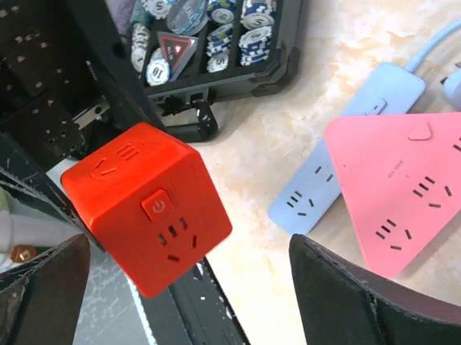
> If you stood in front of the camera looking at it, would the pink triangular power strip at x=427, y=183 be on your left? Format: JSON
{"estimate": "yes"}
> Seen from the camera, does reaching the pale blue strip at x=322, y=173 from its right put the hand between the pink triangular power strip at x=427, y=183 and the pale blue strip at x=322, y=173? Format: JSON
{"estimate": "yes"}
> In a mirrored, selfie-style preview of this shot, which way from the pale blue strip at x=322, y=173 is the cube at x=149, y=207: left or right? Format: JSON
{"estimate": "right"}
> If this photo were placed immediately to the right of another photo, would the cube at x=149, y=207 be closer to the join than to this photo's outer edge? Format: JSON
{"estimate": "yes"}
